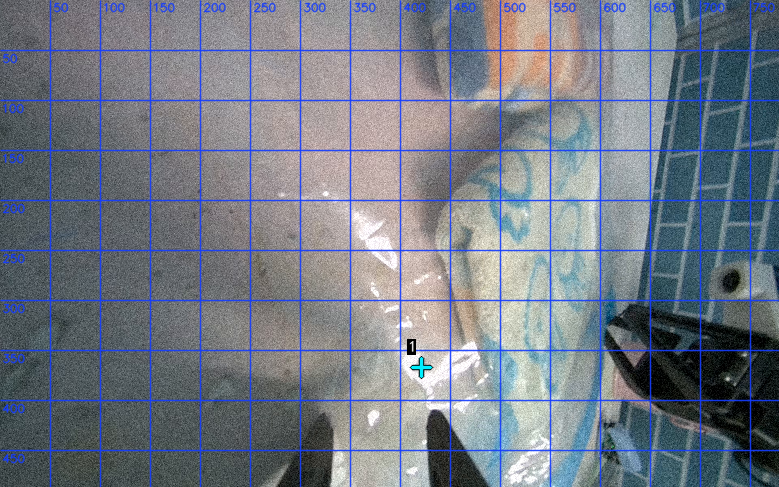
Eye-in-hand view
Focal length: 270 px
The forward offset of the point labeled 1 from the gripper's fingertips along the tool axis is 0.033 metres.
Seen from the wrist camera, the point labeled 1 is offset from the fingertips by 0.019 metres to the right.
